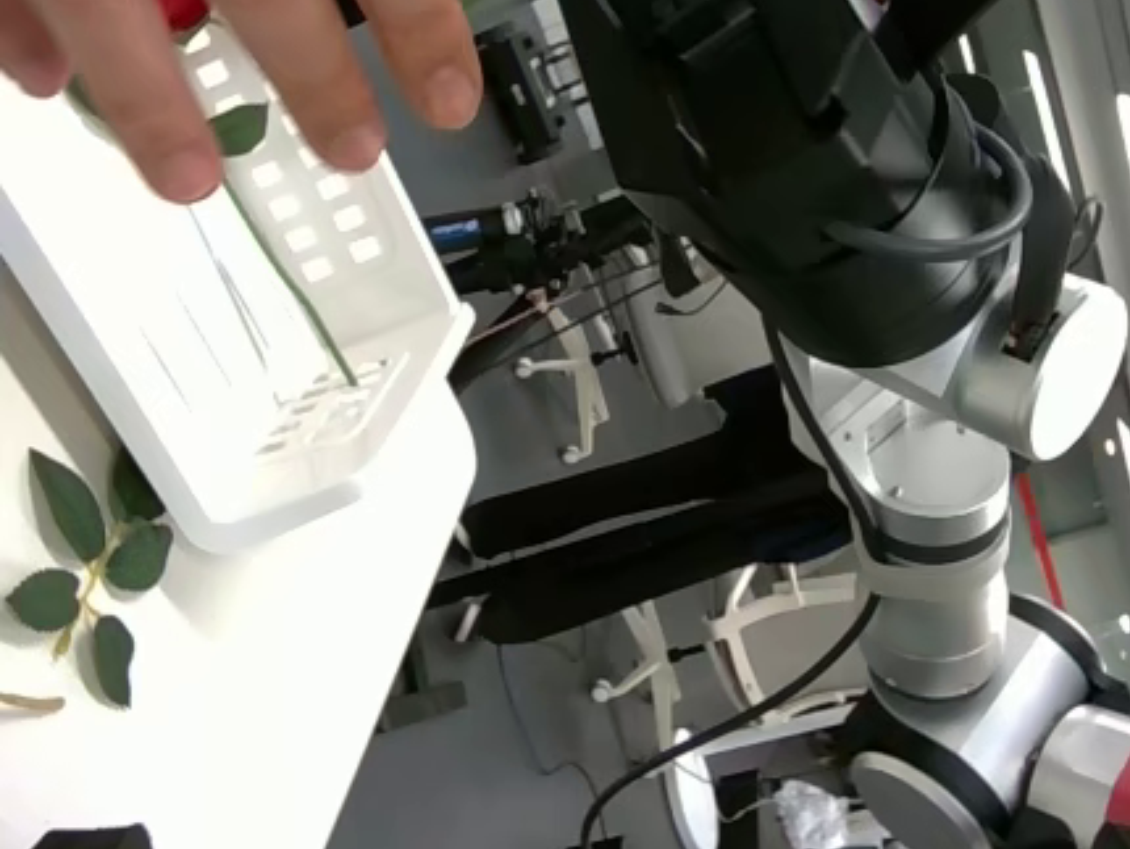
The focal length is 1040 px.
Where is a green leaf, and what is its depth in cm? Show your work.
Position in the image: (72, 500)
Opposite edges: (50, 459), (98, 556)
Span in pixels = sqrt((98 - 50)**2 + (556 - 459)**2) = 108 px
Real span ~ 5.2 cm
Distance from the camera = focal length * real span / span in pixels = 1040 * 5.2 / 108 = 50.1 cm
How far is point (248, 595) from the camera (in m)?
0.605
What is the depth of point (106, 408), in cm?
50.8
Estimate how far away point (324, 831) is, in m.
0.600
